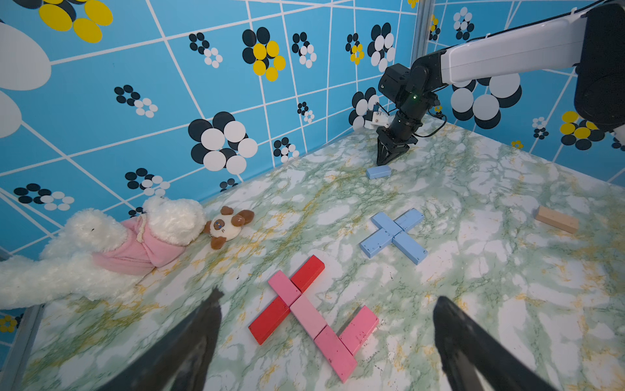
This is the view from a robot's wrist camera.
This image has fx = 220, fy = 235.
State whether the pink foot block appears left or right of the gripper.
right
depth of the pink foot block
~0.332 m
